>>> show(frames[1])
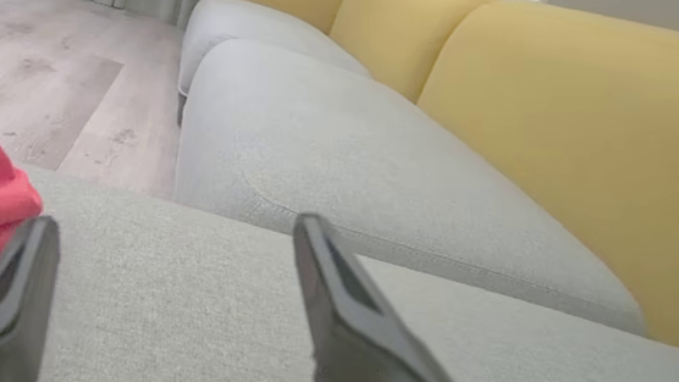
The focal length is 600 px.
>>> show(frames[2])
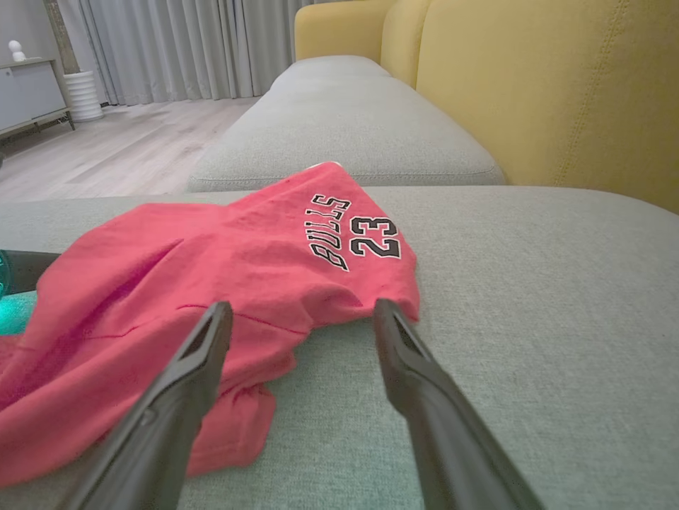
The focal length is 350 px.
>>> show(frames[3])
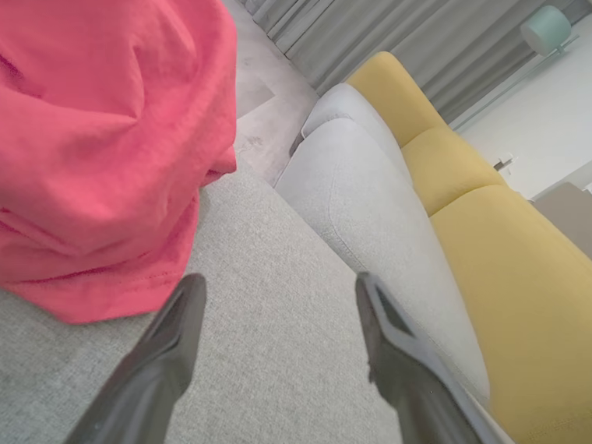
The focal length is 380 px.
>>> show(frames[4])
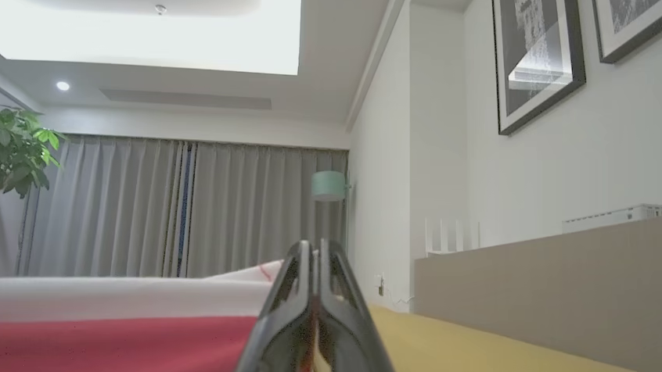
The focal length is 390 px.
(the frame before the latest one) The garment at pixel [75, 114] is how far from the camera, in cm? 12 centimetres or so.
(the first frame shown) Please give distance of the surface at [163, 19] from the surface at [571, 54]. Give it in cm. Roughly 284 centimetres.
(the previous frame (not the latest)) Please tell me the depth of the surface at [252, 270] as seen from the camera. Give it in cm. 28 centimetres from the camera.
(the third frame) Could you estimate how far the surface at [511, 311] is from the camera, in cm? Roughly 99 centimetres from the viewpoint.
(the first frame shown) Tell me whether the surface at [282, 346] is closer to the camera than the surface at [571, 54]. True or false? true
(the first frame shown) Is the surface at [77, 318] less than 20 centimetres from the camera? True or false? false
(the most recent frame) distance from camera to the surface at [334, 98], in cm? Close to 342 centimetres.
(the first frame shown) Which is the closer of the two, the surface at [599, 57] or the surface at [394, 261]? The surface at [394, 261] is the nearer one.
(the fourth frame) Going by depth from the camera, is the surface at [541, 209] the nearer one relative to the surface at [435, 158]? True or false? true
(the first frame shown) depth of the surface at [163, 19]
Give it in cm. About 355 centimetres.
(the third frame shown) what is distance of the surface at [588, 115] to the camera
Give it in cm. About 205 centimetres.
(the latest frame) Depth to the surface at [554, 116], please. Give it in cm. I'd say 127 centimetres.
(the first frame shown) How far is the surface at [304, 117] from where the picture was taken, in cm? Approximately 97 centimetres.
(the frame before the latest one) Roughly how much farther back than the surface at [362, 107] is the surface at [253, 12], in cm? Roughly 132 centimetres.
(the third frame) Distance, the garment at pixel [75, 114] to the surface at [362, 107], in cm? Looks like 208 centimetres.
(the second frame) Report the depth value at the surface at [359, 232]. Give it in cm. It's roughly 23 centimetres from the lens.
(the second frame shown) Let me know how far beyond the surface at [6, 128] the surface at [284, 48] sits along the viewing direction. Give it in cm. Estimated 136 centimetres.
